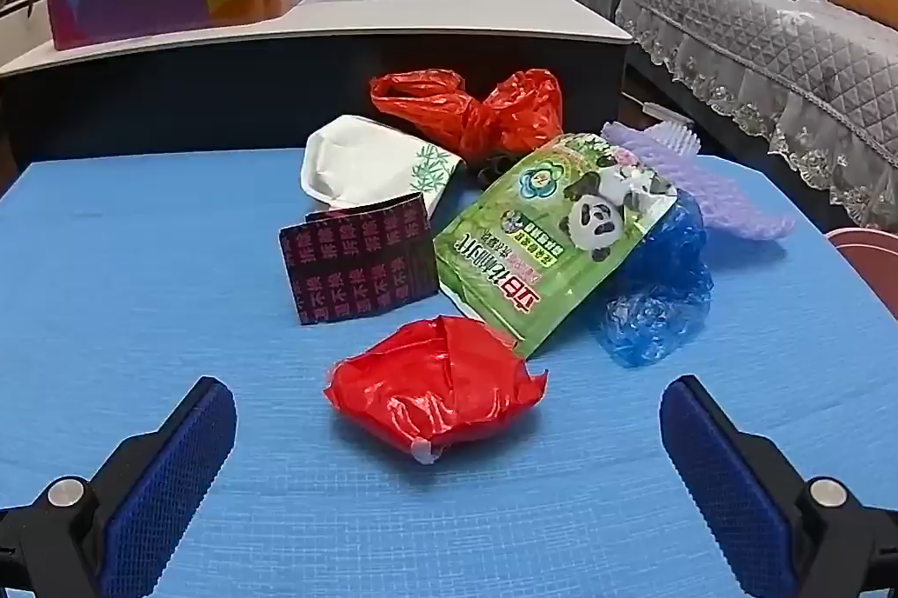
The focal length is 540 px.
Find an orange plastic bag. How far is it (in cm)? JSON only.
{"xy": [476, 107], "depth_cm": 36.0}
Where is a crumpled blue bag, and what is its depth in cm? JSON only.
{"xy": [663, 289], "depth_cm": 26.0}
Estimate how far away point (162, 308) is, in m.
0.26
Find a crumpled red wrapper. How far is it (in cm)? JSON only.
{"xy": [437, 389], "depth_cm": 19.3}
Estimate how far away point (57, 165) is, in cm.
39.8
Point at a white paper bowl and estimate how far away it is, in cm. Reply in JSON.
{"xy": [363, 172], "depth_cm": 31.7}
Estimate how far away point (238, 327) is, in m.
0.26
